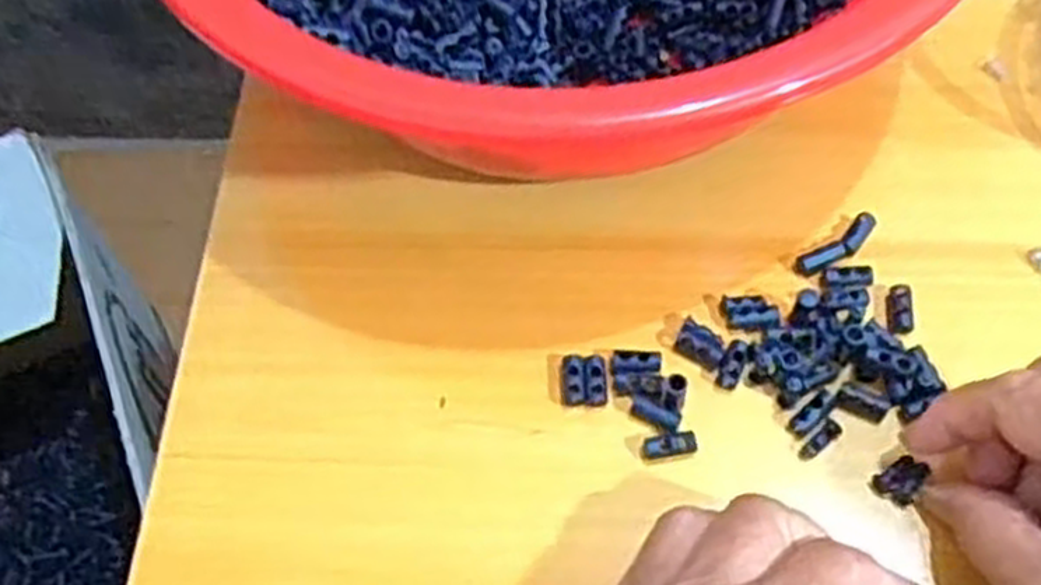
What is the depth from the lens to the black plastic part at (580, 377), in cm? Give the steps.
Opposite edges: (579, 355), (579, 406)
True size across the view ~ 1.9 cm
Size in the image = 406 - 355 = 51 px
Focal length ~ 1060 px
Depth = focal length * true size / size in the image = 1060 * 1.9 / 51 = 39.5 cm
